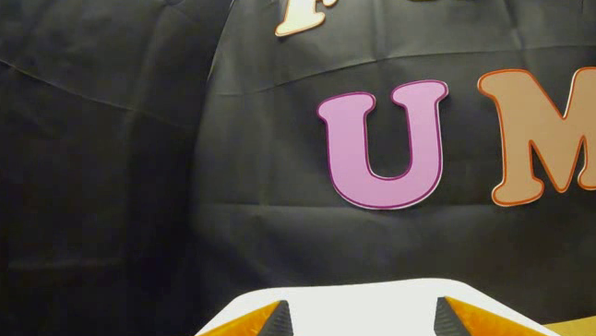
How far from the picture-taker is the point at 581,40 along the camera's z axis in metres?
0.345

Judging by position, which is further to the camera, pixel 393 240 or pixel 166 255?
pixel 166 255

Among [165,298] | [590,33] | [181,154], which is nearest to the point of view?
[590,33]

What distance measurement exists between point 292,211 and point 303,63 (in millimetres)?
436

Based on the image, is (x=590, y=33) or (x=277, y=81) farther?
(x=277, y=81)

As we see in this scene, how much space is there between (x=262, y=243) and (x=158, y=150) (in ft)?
1.244

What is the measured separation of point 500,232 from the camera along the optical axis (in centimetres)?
45.7

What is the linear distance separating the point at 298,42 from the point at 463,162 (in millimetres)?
570

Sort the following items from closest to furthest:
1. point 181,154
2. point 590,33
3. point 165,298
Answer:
point 590,33 → point 165,298 → point 181,154

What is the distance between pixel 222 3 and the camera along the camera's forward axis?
2.958 feet

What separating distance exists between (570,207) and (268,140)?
0.732 meters

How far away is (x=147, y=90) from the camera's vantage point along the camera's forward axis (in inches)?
25.57

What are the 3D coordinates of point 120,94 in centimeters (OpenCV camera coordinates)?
(-42.3, -18.3, 56.9)

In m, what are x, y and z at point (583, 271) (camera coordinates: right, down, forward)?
(0.569, 0.259, 0.346)

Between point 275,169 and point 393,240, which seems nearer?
point 393,240

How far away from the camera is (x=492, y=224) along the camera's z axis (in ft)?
1.531

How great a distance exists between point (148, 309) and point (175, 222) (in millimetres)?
282

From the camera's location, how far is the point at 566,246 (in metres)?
0.378

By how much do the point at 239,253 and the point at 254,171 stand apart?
258mm

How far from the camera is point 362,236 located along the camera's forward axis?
0.606 m

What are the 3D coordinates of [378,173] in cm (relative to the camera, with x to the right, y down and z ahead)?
(17.0, 1.3, 59.8)

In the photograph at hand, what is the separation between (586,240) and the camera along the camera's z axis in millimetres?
353

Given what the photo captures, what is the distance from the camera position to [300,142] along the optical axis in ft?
2.324
